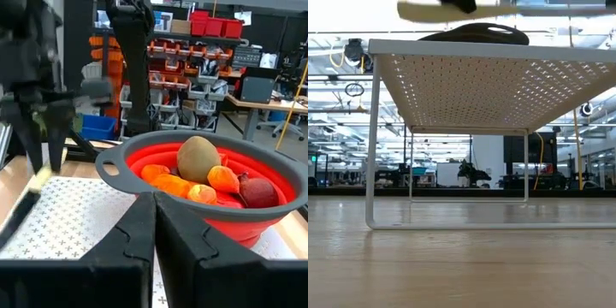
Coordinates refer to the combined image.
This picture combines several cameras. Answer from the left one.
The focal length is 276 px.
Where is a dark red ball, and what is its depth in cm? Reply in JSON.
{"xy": [258, 193], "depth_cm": 28.3}
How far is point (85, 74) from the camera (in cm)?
283.8
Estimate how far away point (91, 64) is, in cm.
279.7
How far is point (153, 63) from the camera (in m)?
2.395
